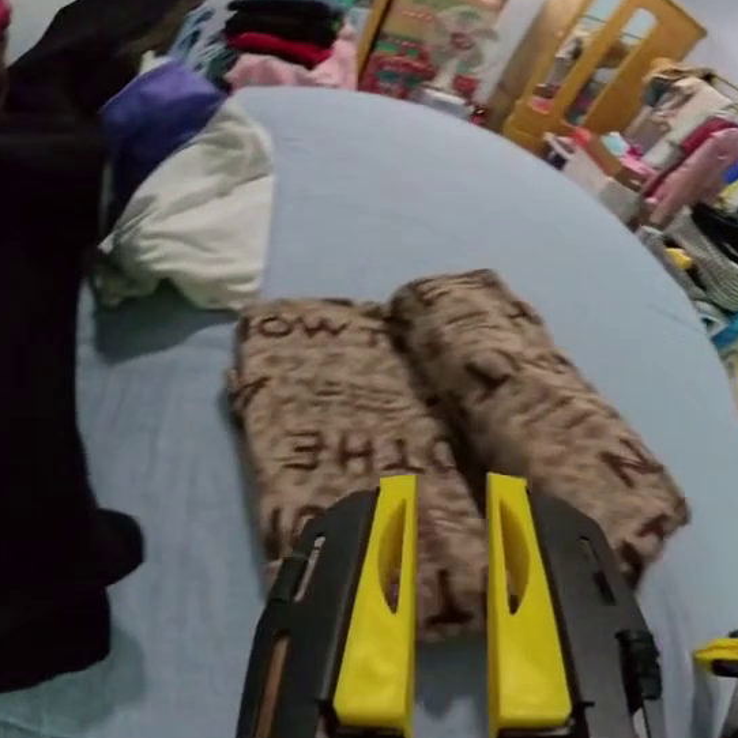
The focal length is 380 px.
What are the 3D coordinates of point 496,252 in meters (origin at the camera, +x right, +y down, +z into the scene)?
(0.164, -0.165, 0.510)

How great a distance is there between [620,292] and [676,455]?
11.98 inches

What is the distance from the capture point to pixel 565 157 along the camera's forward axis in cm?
242.5

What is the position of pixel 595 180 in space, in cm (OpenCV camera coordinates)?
(134.5, -132.4, 215.1)

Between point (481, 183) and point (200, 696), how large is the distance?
2.509 feet

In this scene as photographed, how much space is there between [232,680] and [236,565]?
75mm

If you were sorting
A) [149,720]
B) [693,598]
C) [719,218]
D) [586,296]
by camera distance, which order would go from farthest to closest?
[719,218]
[586,296]
[693,598]
[149,720]

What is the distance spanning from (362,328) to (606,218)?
2.436ft

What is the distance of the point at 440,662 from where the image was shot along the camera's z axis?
0.665 ft

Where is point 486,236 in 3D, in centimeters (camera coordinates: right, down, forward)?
(15.6, -19.4, 53.1)

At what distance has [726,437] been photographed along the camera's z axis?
1.429 ft

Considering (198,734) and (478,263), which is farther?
(478,263)

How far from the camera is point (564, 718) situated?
0.133 ft

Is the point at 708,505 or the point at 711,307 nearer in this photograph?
the point at 708,505

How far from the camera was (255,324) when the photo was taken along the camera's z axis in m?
0.33

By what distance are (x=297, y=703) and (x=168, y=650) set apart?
0.21m

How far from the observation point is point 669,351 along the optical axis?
0.51 meters

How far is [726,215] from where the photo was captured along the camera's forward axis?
1225mm

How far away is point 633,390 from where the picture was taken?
1.378 ft

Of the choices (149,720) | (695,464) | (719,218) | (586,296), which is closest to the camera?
(149,720)

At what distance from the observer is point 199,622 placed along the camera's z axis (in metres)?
0.20

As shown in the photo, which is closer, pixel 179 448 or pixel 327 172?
pixel 179 448

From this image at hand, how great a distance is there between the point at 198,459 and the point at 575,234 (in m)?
0.68
